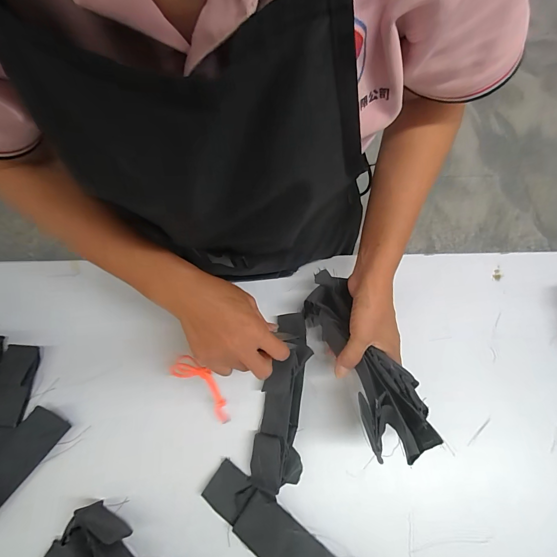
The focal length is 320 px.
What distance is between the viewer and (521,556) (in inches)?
12.91

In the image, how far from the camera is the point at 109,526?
335 mm

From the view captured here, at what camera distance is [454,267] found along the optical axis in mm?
467

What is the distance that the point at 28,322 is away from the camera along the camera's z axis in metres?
0.45

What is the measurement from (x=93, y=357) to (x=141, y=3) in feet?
1.38

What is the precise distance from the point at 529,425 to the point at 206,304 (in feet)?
1.32

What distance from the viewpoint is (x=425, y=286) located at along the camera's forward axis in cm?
45.3

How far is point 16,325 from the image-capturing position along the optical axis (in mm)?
455

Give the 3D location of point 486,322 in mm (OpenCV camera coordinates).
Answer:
(286, 60, 434)

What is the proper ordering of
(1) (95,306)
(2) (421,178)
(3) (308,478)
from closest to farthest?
(2) (421,178), (3) (308,478), (1) (95,306)

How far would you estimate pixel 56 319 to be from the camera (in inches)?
18.08

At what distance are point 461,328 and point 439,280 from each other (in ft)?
0.24

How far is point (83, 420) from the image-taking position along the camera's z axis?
40.1 cm

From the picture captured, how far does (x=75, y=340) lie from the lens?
450 millimetres

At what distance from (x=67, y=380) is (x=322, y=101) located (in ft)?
1.51

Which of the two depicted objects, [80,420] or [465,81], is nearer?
[465,81]

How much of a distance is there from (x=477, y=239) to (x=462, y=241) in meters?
0.08

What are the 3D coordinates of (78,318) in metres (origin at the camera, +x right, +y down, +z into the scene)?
(-0.288, 0.057, 0.461)

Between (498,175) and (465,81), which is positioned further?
(498,175)

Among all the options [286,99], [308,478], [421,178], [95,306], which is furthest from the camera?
[95,306]

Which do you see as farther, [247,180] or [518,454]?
[518,454]

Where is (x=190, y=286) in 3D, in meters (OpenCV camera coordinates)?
(-0.082, 0.007, 0.296)

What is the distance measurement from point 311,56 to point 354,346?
0.802ft
